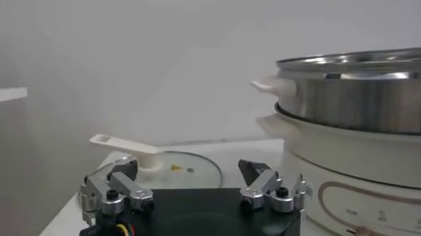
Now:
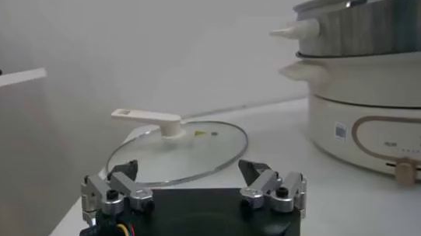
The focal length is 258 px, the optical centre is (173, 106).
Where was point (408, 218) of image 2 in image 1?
out of view
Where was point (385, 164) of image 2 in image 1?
[346, 230]
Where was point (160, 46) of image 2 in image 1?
[148, 72]
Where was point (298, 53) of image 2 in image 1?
[276, 106]
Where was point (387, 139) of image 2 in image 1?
[349, 207]
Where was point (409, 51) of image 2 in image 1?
[373, 131]
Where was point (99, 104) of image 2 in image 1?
[80, 122]
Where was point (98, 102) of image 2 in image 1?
[79, 120]
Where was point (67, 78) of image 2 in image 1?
[50, 93]
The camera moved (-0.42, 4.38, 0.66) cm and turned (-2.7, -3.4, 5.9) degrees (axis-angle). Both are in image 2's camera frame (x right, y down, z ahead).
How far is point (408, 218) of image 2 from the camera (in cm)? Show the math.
Match in image 1: out of view, so can't triangulate
Depth: about 24.0 cm
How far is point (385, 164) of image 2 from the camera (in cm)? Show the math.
Match in image 1: (346, 230)
Lens distortion: small
Without the rotation = (346, 230) rotated by (2.7, 3.4, -5.9) degrees = (377, 201)
Disparity in y = 201 - 164 = 37 px
Pixels from centre = 201 - 106 = 95 px
Depth = (focal length * move down - pixels from centre * move ahead) / disparity = (258 * 4.38 - 95 * 0.66) / 37 = (1130.04 - 62.7) / 37 = 1067.34 / 37 = 28.8 cm
